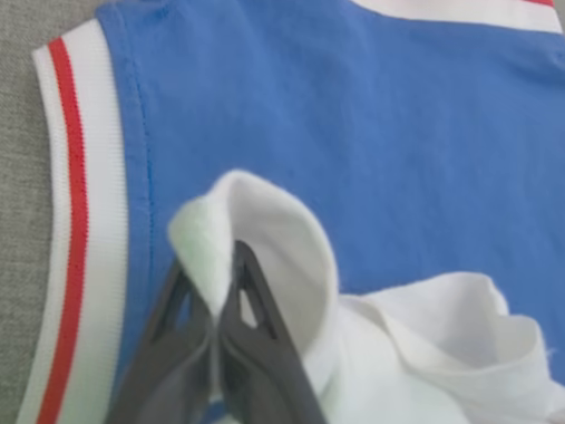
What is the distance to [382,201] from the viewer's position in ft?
0.58

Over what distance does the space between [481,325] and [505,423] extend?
0.03m

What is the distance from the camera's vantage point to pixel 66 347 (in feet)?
0.40

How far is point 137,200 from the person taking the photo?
13.9 cm

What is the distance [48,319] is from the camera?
0.12 m

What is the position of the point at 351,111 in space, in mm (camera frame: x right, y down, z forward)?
(22, -33, 185)

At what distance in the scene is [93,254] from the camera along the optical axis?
0.13 meters

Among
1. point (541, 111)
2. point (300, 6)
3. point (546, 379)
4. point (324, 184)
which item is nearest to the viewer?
point (546, 379)

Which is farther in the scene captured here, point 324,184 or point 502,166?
point 502,166

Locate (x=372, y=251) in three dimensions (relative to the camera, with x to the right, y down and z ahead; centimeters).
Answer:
(2.6, 1.2, 16.8)

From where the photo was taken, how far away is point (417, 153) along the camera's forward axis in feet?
0.63

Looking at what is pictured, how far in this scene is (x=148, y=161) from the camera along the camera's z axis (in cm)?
14.4

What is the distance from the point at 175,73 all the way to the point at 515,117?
0.445 feet

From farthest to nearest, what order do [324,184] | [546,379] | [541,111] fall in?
[541,111] > [324,184] > [546,379]

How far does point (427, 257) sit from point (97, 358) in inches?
4.12

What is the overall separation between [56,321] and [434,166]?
5.18 inches

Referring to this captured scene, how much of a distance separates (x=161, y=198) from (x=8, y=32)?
6.4 cm

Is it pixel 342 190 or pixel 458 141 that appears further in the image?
pixel 458 141

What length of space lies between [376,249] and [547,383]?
0.181 feet

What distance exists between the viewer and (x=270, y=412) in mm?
70

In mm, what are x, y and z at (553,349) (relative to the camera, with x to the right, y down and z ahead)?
(85, 44, 187)

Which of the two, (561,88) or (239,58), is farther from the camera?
(561,88)

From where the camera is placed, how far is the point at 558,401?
0.15 meters
